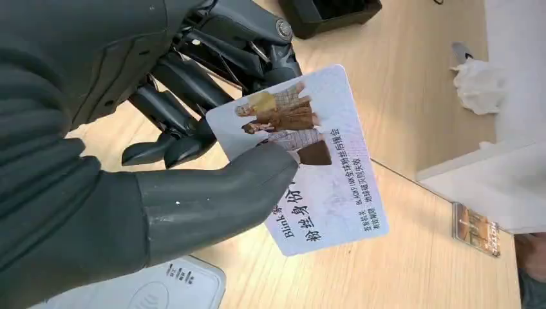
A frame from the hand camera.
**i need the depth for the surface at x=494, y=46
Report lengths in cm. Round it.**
Around 62 cm.

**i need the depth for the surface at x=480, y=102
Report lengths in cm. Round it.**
Around 52 cm.

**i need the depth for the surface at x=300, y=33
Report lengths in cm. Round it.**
Around 37 cm.

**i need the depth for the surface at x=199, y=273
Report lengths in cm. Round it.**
Around 21 cm.

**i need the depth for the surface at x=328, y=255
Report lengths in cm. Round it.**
Around 29 cm.

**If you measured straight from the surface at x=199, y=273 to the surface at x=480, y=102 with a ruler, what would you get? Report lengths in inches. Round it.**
Around 22 in.

